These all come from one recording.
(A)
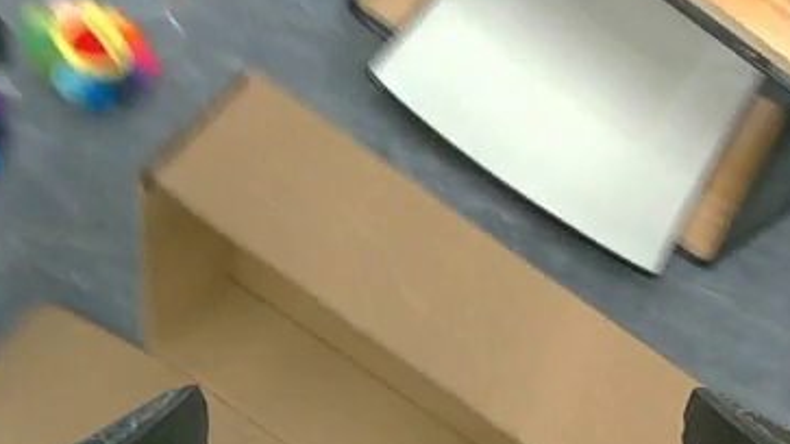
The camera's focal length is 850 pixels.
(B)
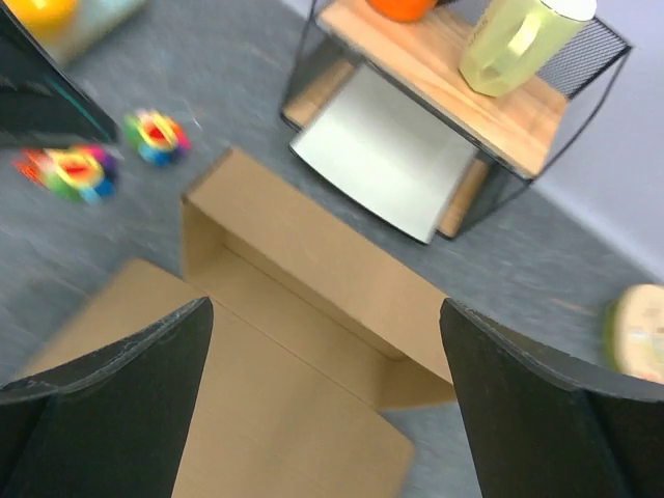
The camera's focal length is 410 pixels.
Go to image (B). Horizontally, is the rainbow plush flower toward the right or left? left
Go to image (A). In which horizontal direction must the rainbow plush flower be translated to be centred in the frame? right
